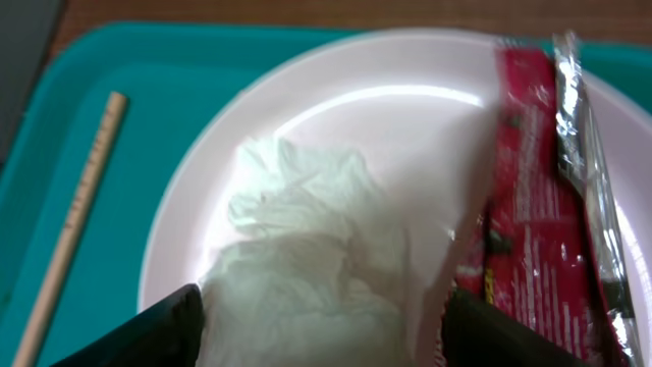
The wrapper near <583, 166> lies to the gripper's right.
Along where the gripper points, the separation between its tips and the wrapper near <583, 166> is 0.5 in.
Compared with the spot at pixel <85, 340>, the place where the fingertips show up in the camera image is higher.
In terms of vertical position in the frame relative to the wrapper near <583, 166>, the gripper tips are further down.
